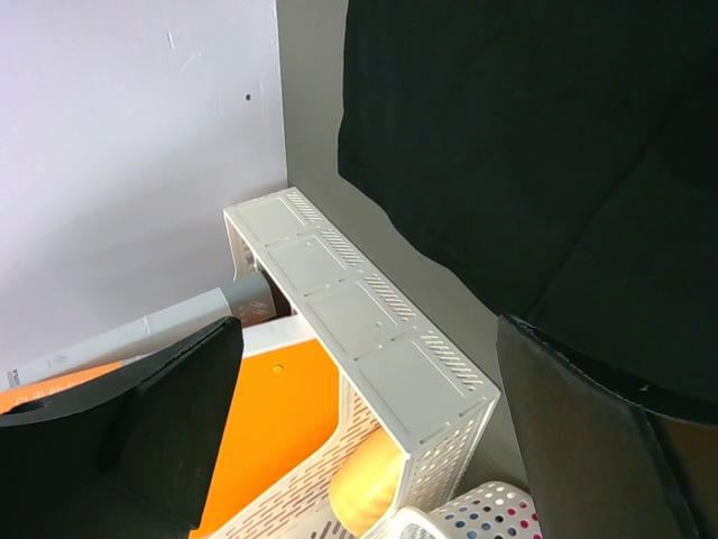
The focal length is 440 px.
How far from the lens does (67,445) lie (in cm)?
6.5

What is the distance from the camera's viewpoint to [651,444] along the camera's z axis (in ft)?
0.219

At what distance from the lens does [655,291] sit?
0.197 meters

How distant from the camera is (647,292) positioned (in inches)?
7.89

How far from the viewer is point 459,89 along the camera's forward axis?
25.1cm

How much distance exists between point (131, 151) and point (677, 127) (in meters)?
0.419

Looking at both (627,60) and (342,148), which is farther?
(342,148)

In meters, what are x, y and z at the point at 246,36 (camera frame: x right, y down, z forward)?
(-0.109, -0.216, 0.401)

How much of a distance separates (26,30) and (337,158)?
0.794 ft

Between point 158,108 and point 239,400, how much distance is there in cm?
27.4

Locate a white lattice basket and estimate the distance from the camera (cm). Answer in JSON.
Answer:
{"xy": [338, 271], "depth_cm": 41.5}

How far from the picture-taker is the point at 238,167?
482 millimetres

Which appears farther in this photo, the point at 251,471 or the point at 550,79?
the point at 251,471

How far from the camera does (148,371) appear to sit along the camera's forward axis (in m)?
0.096

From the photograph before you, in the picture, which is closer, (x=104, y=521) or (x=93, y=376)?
(x=104, y=521)

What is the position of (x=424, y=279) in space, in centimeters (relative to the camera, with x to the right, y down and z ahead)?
(4.9, 0.7, 35.8)

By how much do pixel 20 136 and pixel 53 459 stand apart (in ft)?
1.294

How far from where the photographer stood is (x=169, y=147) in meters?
0.426
